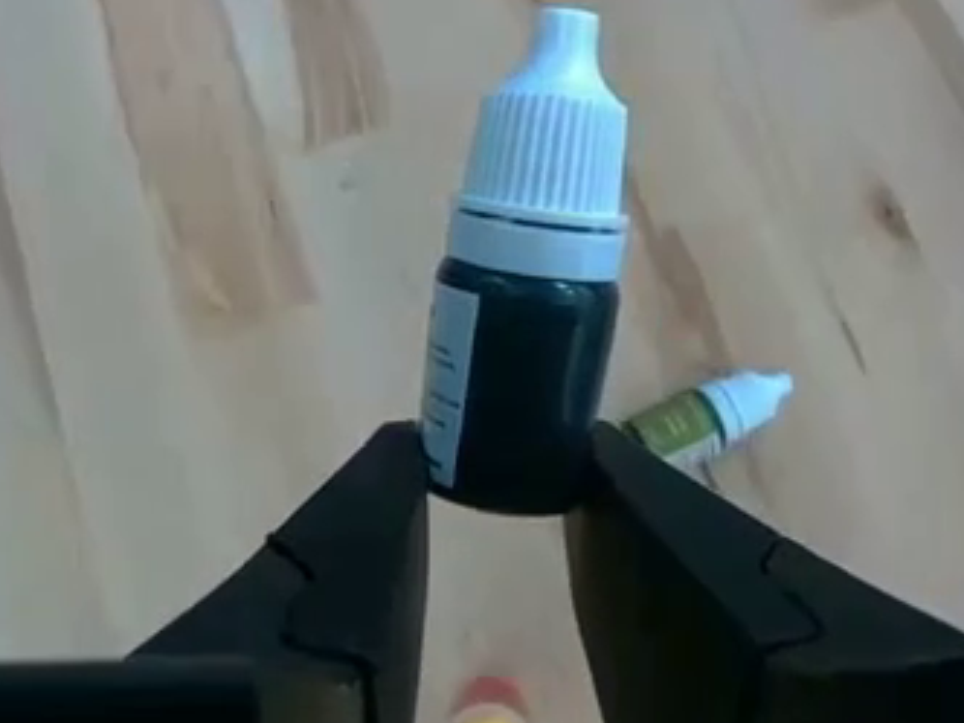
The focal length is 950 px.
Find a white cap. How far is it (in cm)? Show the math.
Pixel: (538, 108)
Endpoints: (480, 108), (624, 123)
Span in pixels = sqrt((624 - 480)^2 + (123 - 108)^2) = 145 px
Actual span: about 1.4 cm
Depth = focal length * actual span / span in pixels = 950 * 1.4 / 145 = 9.2 cm
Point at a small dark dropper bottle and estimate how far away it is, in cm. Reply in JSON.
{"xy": [515, 346], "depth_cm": 8.8}
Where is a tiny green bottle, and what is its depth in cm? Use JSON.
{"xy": [704, 410], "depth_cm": 25.5}
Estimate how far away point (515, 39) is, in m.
0.308
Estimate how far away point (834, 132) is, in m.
0.291
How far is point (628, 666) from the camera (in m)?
0.083
